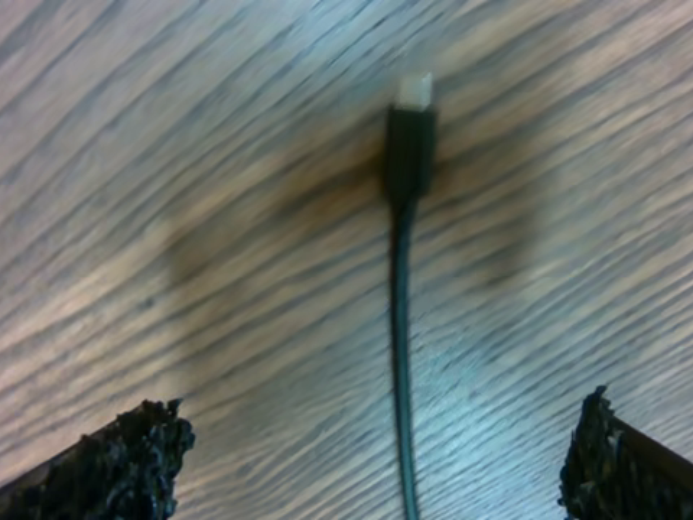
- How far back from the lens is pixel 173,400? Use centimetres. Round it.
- 14 centimetres
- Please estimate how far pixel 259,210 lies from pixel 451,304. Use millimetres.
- 57 millimetres
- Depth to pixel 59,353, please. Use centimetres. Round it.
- 14 centimetres
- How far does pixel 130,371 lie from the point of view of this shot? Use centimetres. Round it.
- 14 centimetres
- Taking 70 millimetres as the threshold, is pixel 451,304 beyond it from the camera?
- Yes
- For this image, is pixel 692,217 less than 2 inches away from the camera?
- No
